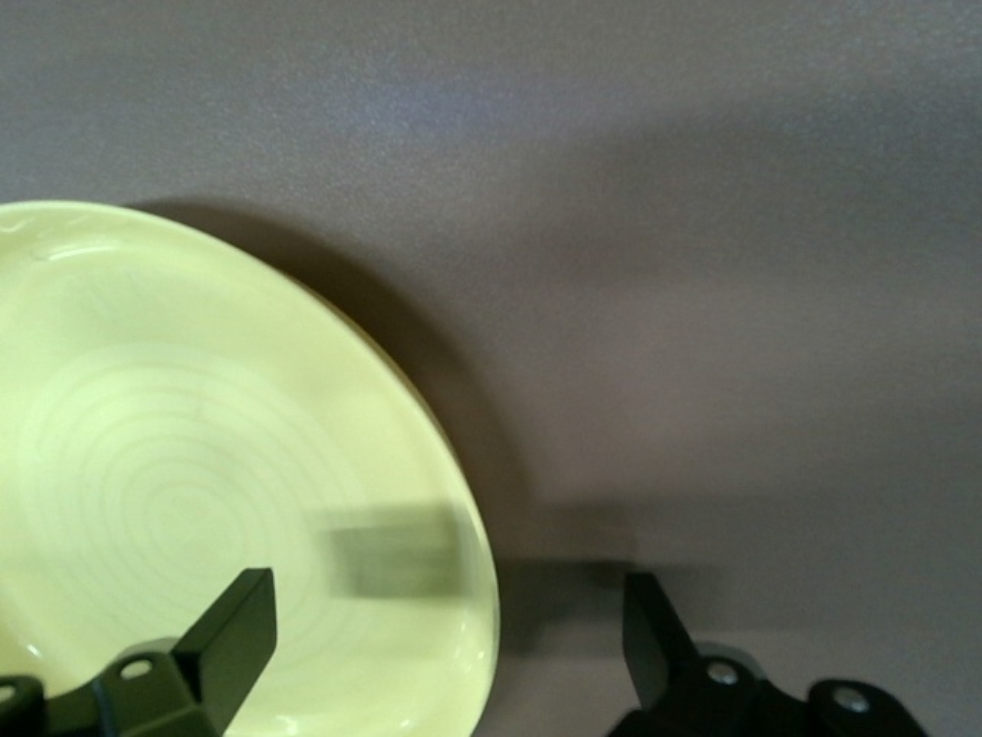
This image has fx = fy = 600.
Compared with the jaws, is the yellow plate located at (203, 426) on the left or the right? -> Left, that's it.
